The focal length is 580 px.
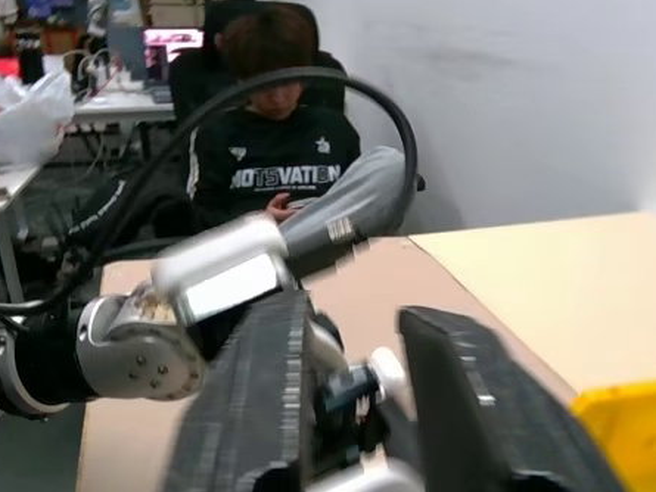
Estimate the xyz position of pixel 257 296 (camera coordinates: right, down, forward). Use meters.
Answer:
(-0.024, 0.017, 0.198)

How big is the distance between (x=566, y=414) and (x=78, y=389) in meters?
0.306

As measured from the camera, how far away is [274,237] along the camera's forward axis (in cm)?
19.4

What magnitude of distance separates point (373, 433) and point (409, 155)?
0.107 metres

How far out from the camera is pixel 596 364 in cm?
51.6

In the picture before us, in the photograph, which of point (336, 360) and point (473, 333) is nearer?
point (473, 333)

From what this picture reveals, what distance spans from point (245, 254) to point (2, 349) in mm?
203

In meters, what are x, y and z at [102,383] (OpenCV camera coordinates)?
(-0.122, 0.075, 0.309)

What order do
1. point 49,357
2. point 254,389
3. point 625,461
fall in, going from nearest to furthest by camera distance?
point 254,389 → point 49,357 → point 625,461

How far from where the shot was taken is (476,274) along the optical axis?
69.5 centimetres

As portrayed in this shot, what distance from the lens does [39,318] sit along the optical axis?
319mm

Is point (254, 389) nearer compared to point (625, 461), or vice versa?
point (254, 389)

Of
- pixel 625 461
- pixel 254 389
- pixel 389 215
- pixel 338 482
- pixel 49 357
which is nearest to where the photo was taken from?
pixel 254 389

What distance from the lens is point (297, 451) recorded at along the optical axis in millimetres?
59

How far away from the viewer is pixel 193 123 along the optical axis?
10.28 inches

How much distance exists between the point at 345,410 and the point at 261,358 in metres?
0.149

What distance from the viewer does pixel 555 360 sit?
1.711 feet

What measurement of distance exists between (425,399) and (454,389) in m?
0.011

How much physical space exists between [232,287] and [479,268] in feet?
1.840

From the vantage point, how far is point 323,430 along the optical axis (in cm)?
21.5

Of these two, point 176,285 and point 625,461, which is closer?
point 176,285

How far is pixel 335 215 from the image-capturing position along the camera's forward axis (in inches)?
8.51

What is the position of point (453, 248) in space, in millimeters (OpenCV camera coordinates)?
(164, 4, 767)
